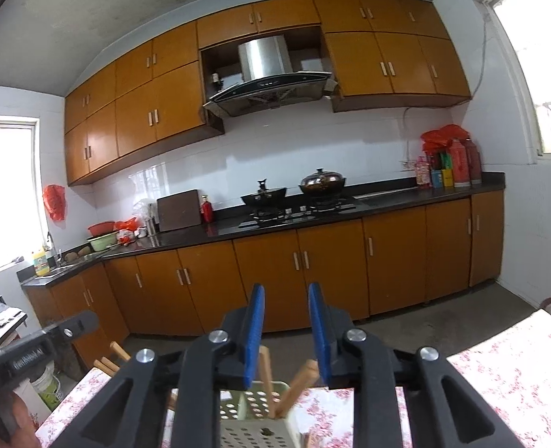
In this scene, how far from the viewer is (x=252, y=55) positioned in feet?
4.464

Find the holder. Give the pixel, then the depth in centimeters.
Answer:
(258, 428), 19.2 centimeters

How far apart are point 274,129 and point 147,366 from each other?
72.39 inches

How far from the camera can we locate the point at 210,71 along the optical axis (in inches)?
60.01

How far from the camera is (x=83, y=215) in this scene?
183.9 centimetres

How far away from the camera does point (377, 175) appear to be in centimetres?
170.9

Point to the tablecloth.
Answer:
(524, 377)

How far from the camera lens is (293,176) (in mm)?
1781

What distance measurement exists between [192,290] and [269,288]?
19.63 inches

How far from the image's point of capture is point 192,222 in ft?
6.058

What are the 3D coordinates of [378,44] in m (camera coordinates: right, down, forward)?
(0.682, -1.237, 1.204)

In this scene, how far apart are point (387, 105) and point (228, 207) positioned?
146.9cm

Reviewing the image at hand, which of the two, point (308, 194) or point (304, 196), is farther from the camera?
point (304, 196)

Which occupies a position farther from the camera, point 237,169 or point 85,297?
point 237,169

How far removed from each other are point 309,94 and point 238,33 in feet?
2.262

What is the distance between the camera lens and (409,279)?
1.282m

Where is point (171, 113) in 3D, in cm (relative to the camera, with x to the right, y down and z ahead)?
(-71.3, -75.3, 143.2)

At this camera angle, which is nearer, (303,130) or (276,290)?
(276,290)

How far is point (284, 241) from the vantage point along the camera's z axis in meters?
1.313
